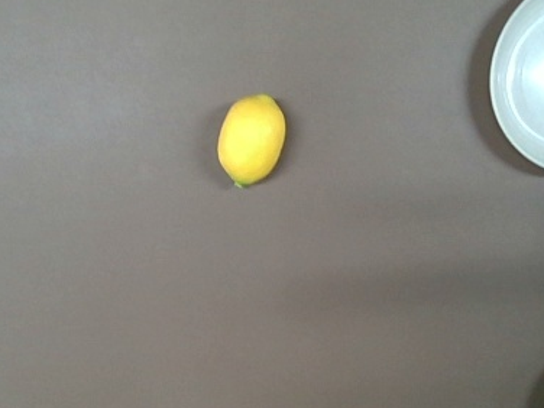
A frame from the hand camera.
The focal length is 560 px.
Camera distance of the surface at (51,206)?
Close to 23.2in.

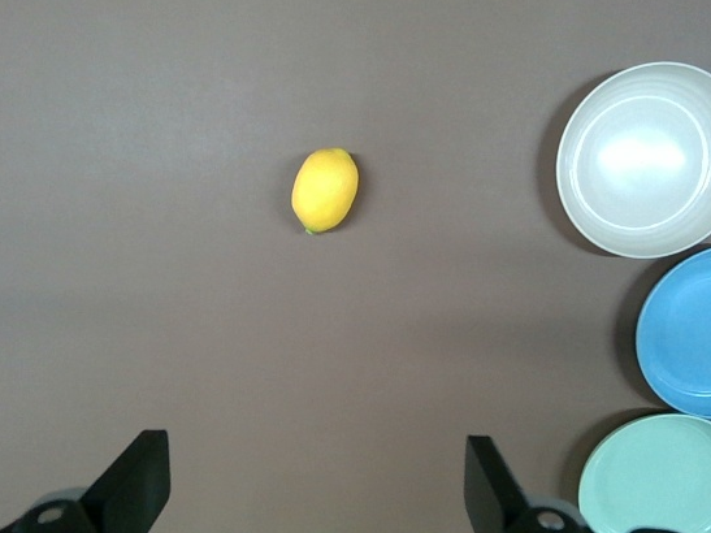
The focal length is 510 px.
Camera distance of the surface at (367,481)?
Close to 24.0in.

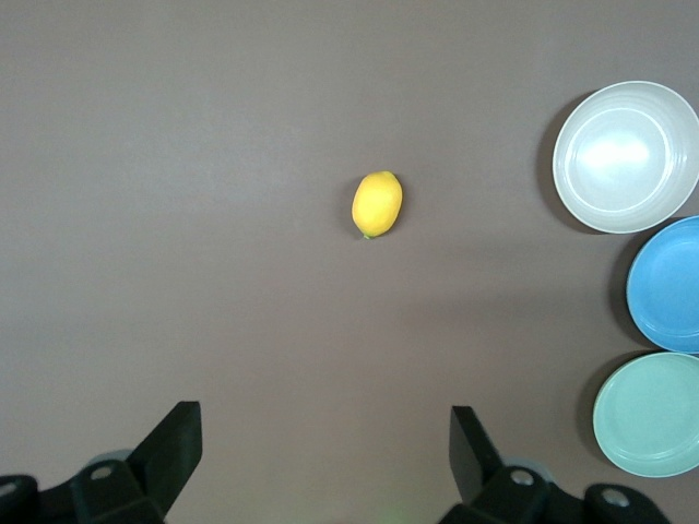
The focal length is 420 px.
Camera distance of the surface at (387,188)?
Close to 21.2in.

